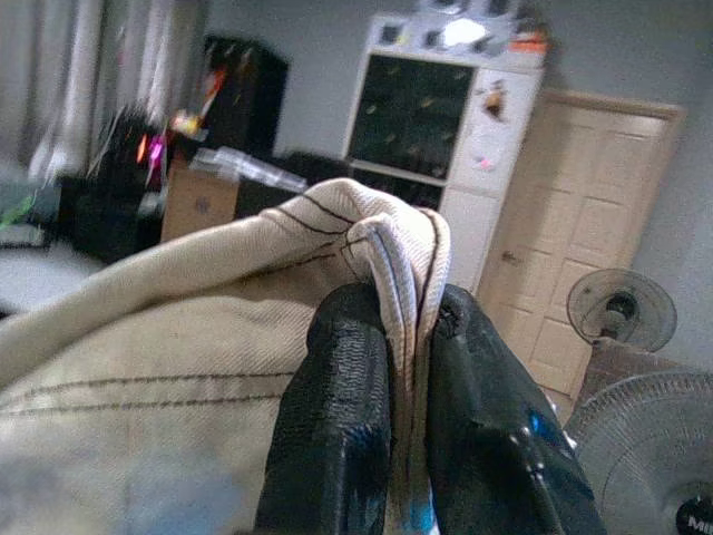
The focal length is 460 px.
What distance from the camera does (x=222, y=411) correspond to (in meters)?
0.096

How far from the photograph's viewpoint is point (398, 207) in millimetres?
89

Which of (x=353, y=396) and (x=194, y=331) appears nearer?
(x=353, y=396)

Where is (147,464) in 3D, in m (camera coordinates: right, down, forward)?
(-0.046, 0.043, 0.099)

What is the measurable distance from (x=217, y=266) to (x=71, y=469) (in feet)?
0.176

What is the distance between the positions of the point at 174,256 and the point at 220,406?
0.037 m

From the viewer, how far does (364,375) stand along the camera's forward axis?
0.064 metres

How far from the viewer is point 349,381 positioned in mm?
62

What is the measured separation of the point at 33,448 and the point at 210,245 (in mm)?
58

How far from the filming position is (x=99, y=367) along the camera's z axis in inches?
4.18

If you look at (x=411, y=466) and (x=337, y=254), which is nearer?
(x=411, y=466)

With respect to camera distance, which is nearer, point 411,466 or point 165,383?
point 411,466

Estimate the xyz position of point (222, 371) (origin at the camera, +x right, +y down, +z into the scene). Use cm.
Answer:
(-2.9, 2.2, 9.8)

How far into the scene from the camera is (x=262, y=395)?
0.095 meters

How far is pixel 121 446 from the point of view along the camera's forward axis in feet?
0.333

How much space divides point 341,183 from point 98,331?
0.071 m

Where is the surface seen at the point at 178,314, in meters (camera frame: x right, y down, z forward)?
(-0.042, 0.011, 0.106)

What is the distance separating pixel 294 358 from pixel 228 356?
0.015 m

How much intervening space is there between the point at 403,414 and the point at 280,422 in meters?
0.021

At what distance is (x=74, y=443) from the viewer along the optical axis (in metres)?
0.099

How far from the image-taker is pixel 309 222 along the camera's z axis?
3.86 inches
